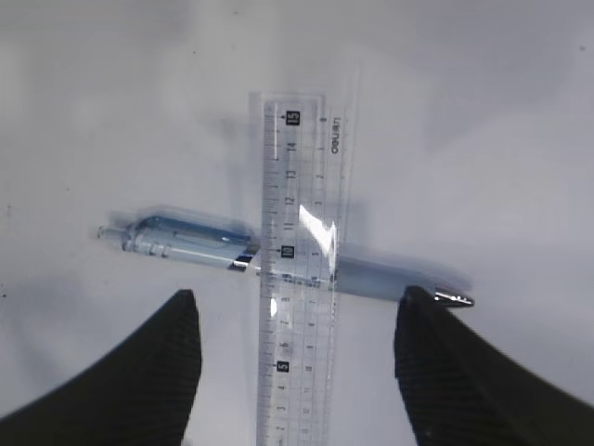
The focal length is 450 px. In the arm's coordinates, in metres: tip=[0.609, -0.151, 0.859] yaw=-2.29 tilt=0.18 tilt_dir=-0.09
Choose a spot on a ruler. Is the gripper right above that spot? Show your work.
Ruler: at (303, 132)
Going straight down, the gripper lands at: (307, 230)
Offset right in the image ~ 0.000 m
Offset up in the image ~ 0.038 m
Image right, in the arm's axes = (cos(yaw), sin(yaw)) = (cos(-2.29), sin(-2.29)) = (-0.659, -0.752)
Image up, in the arm's axes = (-sin(yaw), cos(yaw)) = (0.752, -0.659)
Move = offset right * image right + offset up * image up = 0.000 * (-0.659, -0.752) + 0.038 * (0.752, -0.659) = (0.029, -0.025) m
Target = tip + move = (0.609, -0.151) + (0.029, -0.025) = (0.638, -0.176) m
Length of the move = sqrt(0.029**2 + (-0.025)**2) = 0.038 m
Lined up (within 0.02 m)? 0.038 >= 0.02, so no
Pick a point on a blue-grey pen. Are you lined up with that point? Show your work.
Blue-grey pen: at (158, 236)
Going straight down, the gripper lands at: (307, 230)
Offset right in the image ~ -0.059 m
Offset up in the image ~ -0.004 m
Image right, in the arm's axes = (cos(yaw), sin(yaw)) = (cos(-2.29), sin(-2.29)) = (-0.659, -0.752)
Image up, in the arm's axes = (-sin(yaw), cos(yaw)) = (0.752, -0.659)
Move = offset right * image right + offset up * image up = -0.059 * (-0.659, -0.752) + (-0.004) * (0.752, -0.659) = (0.036, 0.047) m
Target = tip + move = (0.609, -0.151) + (0.036, 0.047) = (0.645, -0.104) m
Length of the move = sqrt(0.036**2 + 0.047**2) = 0.059 m
Lined up (within 0.02 m)? 0.059 >= 0.02, so no
